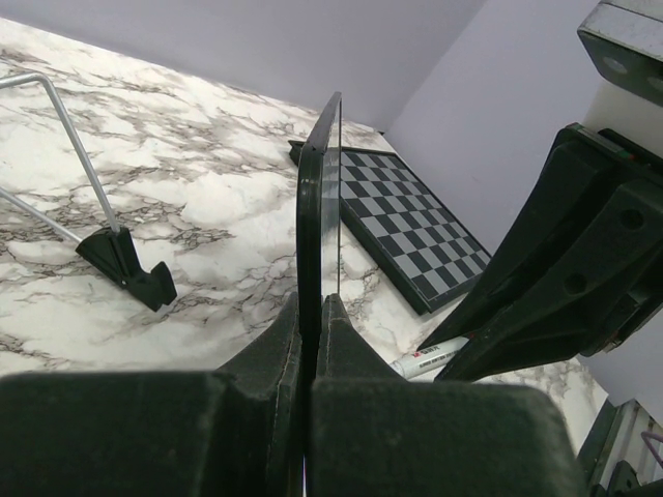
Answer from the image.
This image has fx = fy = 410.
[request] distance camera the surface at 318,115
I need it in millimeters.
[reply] Roughly 798 millimeters.
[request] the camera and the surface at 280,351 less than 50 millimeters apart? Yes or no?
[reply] No.
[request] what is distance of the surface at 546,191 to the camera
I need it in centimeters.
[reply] Roughly 17.4 centimeters.
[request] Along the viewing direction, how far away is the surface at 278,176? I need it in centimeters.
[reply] Roughly 54.6 centimeters.
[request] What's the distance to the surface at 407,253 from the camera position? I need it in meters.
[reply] Roughly 0.559 meters.
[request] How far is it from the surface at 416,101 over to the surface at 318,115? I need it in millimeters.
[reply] Roughly 274 millimeters.
